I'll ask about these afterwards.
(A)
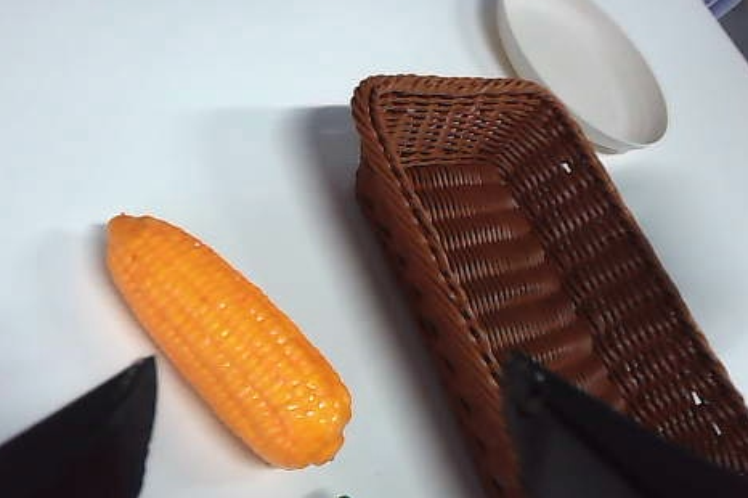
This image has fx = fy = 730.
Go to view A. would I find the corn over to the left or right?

left

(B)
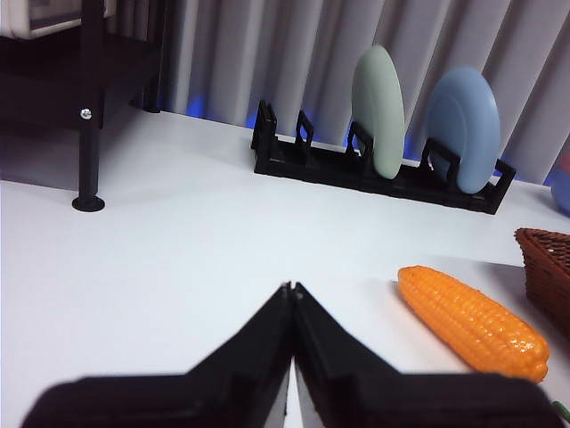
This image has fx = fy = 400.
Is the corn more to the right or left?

right

